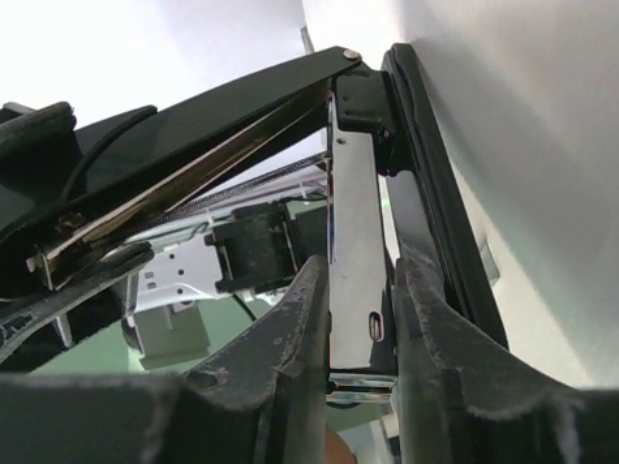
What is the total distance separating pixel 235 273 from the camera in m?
0.55

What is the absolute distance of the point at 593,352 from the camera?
4.75 inches

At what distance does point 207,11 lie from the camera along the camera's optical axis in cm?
69.6

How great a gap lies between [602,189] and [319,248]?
464 mm

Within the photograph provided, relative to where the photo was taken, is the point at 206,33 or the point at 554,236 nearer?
the point at 554,236

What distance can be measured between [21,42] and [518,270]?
698mm

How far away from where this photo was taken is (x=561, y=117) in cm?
10.7

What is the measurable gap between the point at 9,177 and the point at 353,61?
4.84 inches

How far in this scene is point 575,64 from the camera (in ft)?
0.32

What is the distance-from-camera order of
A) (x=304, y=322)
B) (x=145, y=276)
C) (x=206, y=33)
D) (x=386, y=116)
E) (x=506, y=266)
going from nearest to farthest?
(x=304, y=322), (x=506, y=266), (x=386, y=116), (x=145, y=276), (x=206, y=33)

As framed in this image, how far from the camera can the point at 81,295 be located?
0.15 meters

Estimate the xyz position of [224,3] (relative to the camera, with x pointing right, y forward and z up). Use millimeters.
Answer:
(-103, 692, 282)

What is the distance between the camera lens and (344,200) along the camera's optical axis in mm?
175

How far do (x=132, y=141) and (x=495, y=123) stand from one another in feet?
0.33

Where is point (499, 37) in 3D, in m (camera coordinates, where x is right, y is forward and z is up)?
(0.045, 0.125, 0.046)

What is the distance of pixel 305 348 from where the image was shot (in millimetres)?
89

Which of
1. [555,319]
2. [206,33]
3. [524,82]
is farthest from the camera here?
[206,33]

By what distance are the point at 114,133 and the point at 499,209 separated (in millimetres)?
112

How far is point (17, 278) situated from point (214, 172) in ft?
0.19

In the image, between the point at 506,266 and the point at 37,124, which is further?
the point at 506,266

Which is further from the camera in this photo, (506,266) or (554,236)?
(506,266)

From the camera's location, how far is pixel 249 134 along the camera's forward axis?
0.569 ft

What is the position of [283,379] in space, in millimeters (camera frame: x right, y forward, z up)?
(-3, 74, -19)
